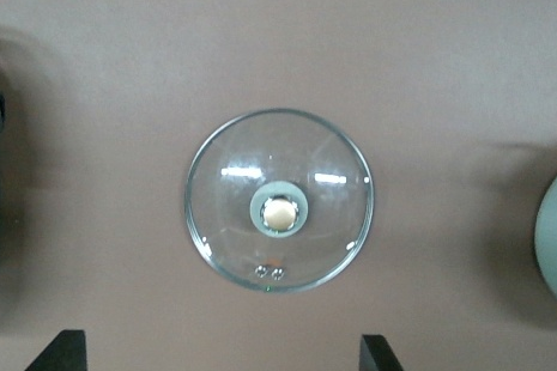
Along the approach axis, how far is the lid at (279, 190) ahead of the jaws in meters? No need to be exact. 0.40
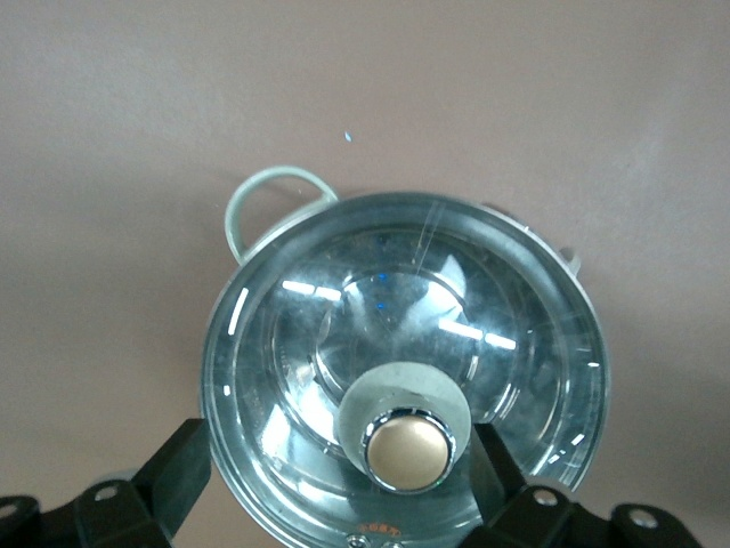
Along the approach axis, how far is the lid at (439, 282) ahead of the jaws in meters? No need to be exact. 0.18
